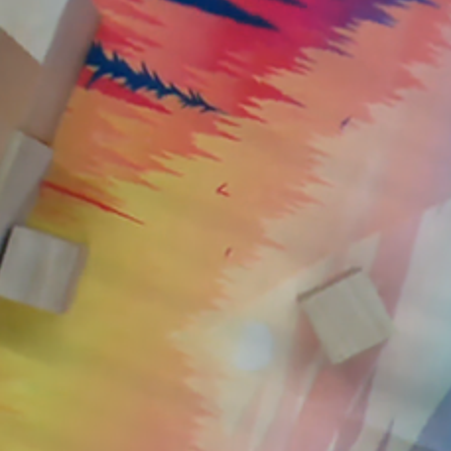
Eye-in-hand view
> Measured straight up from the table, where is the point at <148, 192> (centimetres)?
0.0
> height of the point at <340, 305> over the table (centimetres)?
2.9
